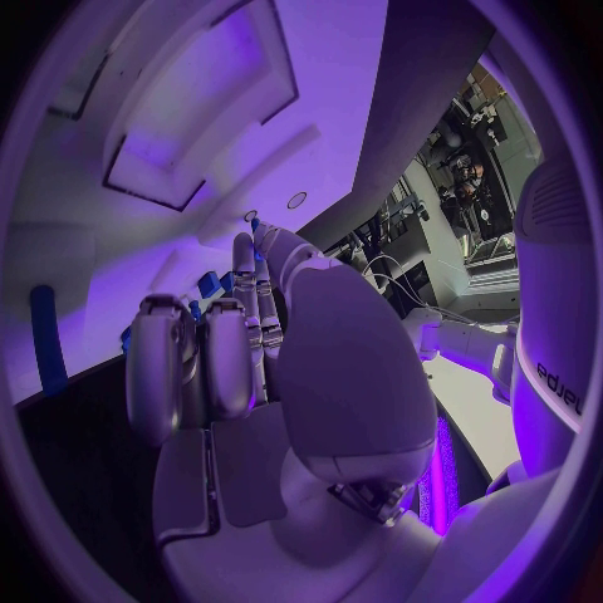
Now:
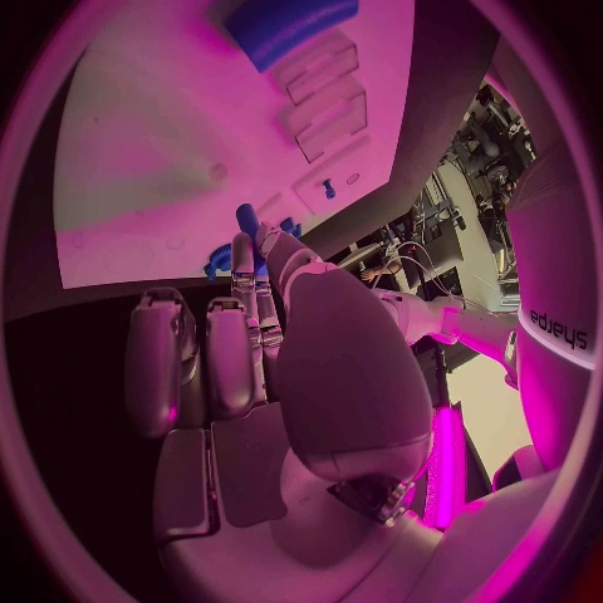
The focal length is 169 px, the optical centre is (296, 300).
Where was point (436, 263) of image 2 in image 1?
[404, 259]
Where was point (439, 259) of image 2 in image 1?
[406, 255]
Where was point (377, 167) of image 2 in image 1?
[332, 180]
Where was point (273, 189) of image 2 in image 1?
[163, 251]
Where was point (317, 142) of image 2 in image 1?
[182, 167]
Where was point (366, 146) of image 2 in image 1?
[313, 147]
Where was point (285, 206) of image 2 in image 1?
[198, 262]
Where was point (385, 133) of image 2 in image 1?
[345, 123]
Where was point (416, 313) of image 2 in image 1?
hidden
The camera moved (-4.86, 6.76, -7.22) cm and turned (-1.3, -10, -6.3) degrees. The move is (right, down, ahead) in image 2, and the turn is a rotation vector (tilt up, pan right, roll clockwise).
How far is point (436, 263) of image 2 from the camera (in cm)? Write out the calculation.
Same point in image 1: (404, 259)
Lens distortion: too large to triangulate
Depth ≈ 123.0 cm
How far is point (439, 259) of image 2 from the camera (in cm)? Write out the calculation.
Same point in image 1: (406, 255)
Lens distortion: too large to triangulate
Depth ≈ 121.0 cm
